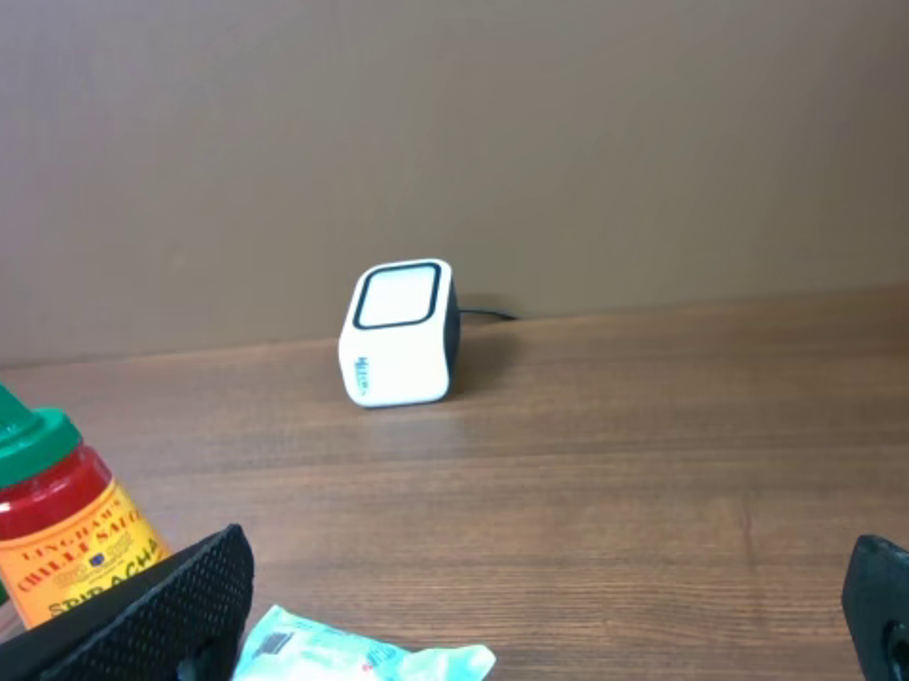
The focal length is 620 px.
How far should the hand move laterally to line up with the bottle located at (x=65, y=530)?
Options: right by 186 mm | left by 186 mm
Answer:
left by 186 mm
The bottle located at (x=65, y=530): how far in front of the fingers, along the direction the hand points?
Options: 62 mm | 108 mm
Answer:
108 mm
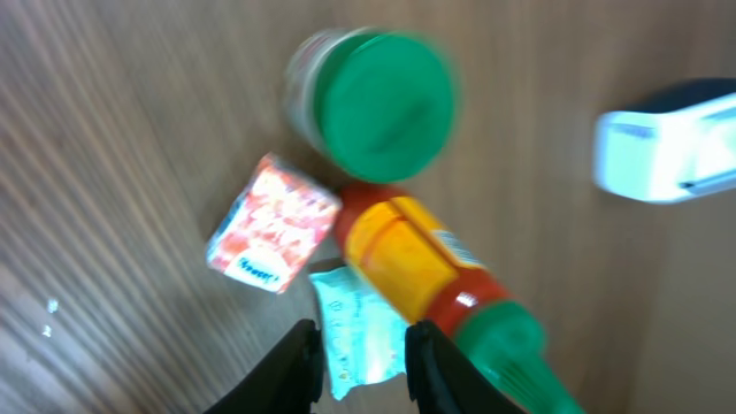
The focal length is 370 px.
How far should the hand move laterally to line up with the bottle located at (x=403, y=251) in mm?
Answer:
right by 18 mm
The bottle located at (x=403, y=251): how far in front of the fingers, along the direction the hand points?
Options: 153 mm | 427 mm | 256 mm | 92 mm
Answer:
92 mm
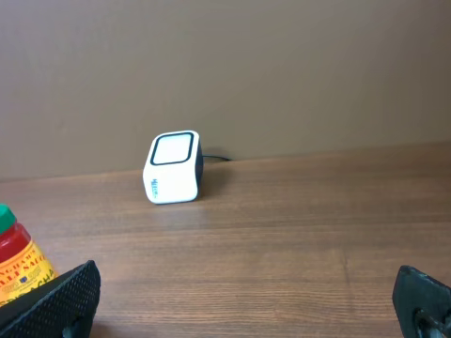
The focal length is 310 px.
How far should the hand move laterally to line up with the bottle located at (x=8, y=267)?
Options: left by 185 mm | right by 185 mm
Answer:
left by 185 mm
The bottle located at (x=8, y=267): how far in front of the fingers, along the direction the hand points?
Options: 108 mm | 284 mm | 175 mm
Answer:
108 mm
